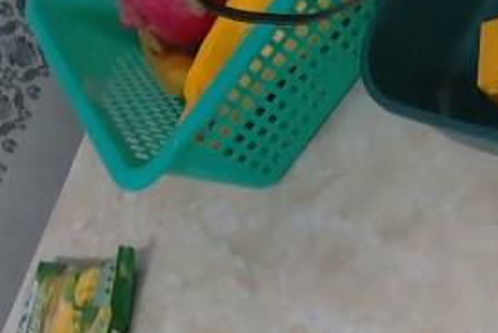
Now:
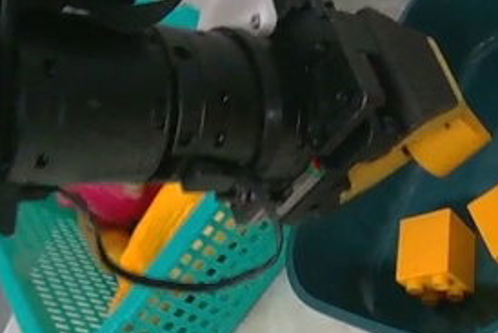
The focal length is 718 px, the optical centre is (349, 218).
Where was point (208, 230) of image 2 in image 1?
[278, 35]
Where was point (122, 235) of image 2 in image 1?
[186, 57]
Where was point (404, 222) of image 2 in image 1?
[485, 26]
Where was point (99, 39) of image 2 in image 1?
out of view
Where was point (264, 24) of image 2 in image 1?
out of view
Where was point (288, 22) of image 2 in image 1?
out of view
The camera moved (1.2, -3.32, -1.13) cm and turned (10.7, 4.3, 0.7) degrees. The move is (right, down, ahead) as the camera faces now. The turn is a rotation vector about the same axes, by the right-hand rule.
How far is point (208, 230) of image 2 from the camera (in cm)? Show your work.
Match in image 1: (278, 35)
Lens distortion: small
With the camera's turn undone = (278, 35) rotated by (-10.7, -4.3, -0.7) degrees = (224, 173)
Parallax in y = 173 - 230 = -57 px
Pixels from centre = 173 - 218 = -45 px
Depth = (focal length * move down - pixels from centre * move ahead) / parallax = (718 * (-3.32) - (-45) * (-1.13)) / (-57) = (-2383.76 - 50.85) / (-57) = -2434.61 / (-57) = 42.7 cm
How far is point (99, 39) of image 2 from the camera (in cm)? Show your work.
Match in image 1: out of view, so can't triangulate
Depth ~ 21.6 cm
